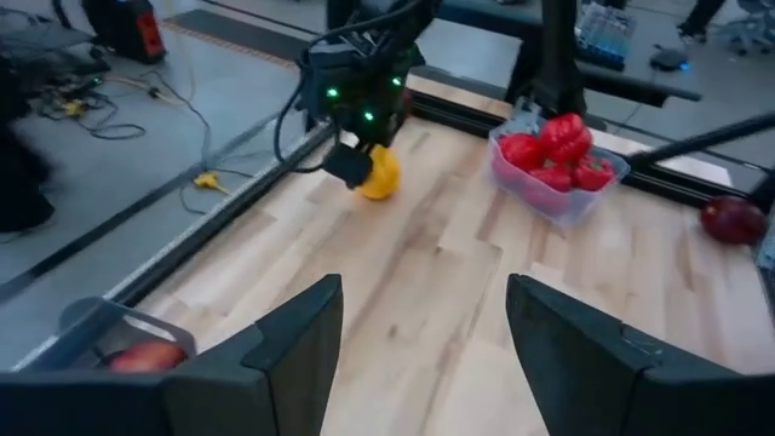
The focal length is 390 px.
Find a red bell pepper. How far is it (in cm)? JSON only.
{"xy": [566, 137], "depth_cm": 61.4}
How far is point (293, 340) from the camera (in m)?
0.068
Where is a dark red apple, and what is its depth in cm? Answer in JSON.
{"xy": [733, 219], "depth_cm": 60.8}
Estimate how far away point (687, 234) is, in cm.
64.0
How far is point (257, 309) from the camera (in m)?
0.468
